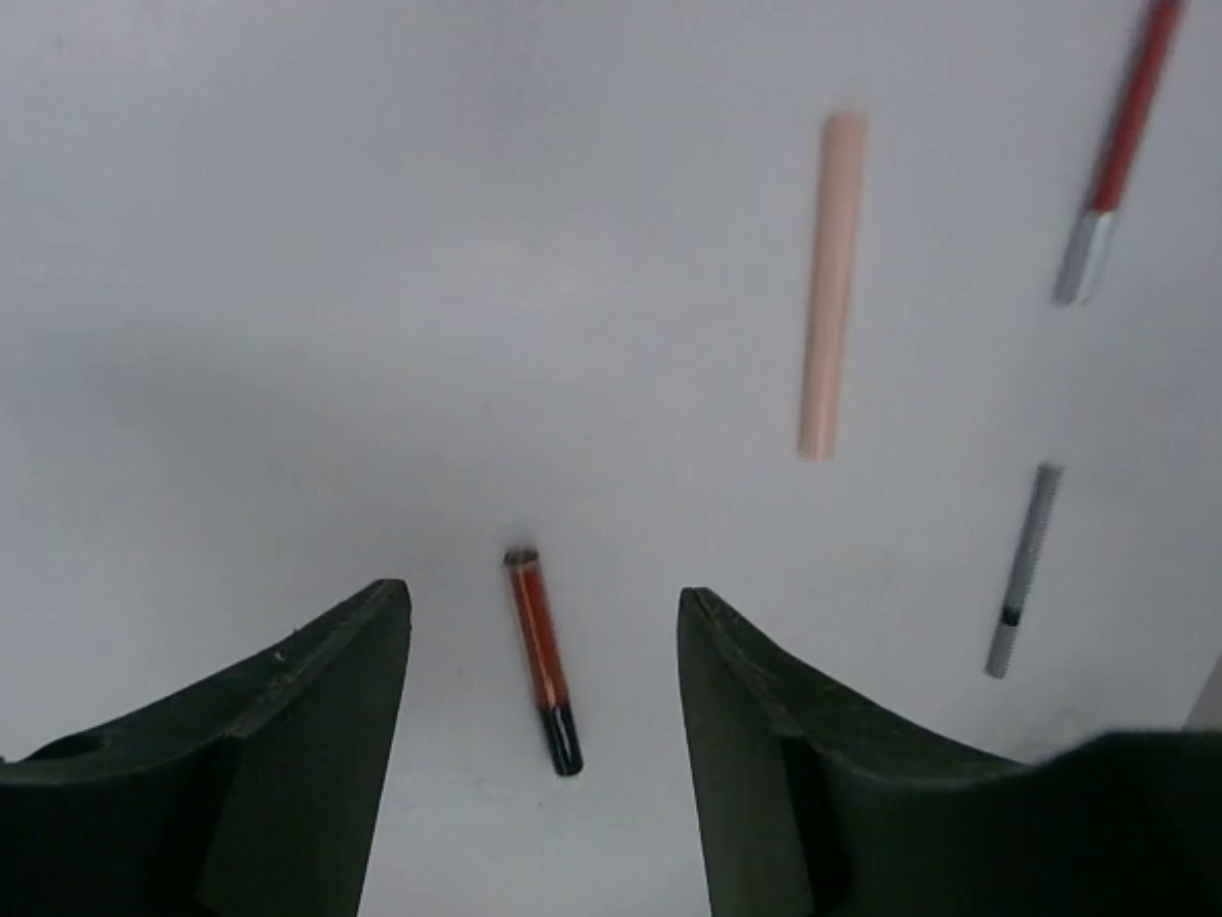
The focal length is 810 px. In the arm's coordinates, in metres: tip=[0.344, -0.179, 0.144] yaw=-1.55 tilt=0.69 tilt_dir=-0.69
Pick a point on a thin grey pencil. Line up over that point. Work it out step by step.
Thin grey pencil: pixel (1023, 569)
Spot straight below the gripper: (363, 432)
Error right in the image ~ 0.345 m
Error up in the image ~ -0.120 m
Image right, in the arm's axes = (cos(yaw), sin(yaw)) = (cos(-1.55), sin(-1.55)) = (0.021, -1.000)
Image up, in the arm's axes = (-sin(yaw), cos(yaw)) = (1.000, 0.021)
Move = error right * image right + error up * image up = 0.345 * (0.021, -1.000) + (-0.120) * (1.000, 0.021) = (-0.113, -0.348) m
New position = tip + move = (0.344, -0.179) + (-0.113, -0.348) = (0.231, -0.527) m
Length of the move = sqrt((-0.113)**2 + (-0.348)**2) = 0.366 m
Already lined up (within 0.02 m)? 0.366 >= 0.02, so no
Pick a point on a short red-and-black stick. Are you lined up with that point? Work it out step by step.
Short red-and-black stick: pixel (542, 660)
Spot straight below the gripper: (363, 432)
Error right in the image ~ 0.057 m
Error up in the image ~ -0.094 m
Image right, in the arm's axes = (cos(yaw), sin(yaw)) = (cos(-1.55), sin(-1.55)) = (0.021, -1.000)
Image up, in the arm's axes = (-sin(yaw), cos(yaw)) = (1.000, 0.021)
Move = error right * image right + error up * image up = 0.057 * (0.021, -1.000) + (-0.094) * (1.000, 0.021) = (-0.093, -0.059) m
New position = tip + move = (0.344, -0.179) + (-0.093, -0.059) = (0.251, -0.238) m
Length of the move = sqrt((-0.093)**2 + (-0.059)**2) = 0.110 m
Lined up (within 0.02 m)? 0.110 >= 0.02, so no
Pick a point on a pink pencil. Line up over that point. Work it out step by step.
Pink pencil: pixel (831, 285)
Spot straight below the gripper: (363, 432)
Error right in the image ~ 0.178 m
Error up in the image ~ 0.037 m
Image right, in the arm's axes = (cos(yaw), sin(yaw)) = (cos(-1.55), sin(-1.55)) = (0.021, -1.000)
Image up, in the arm's axes = (-sin(yaw), cos(yaw)) = (1.000, 0.021)
Move = error right * image right + error up * image up = 0.178 * (0.021, -1.000) + 0.037 * (1.000, 0.021) = (0.041, -0.177) m
New position = tip + move = (0.344, -0.179) + (0.041, -0.177) = (0.385, -0.356) m
Length of the move = sqrt(0.041**2 + (-0.177)**2) = 0.182 m
Already lined up (within 0.02 m)? 0.182 >= 0.02, so no
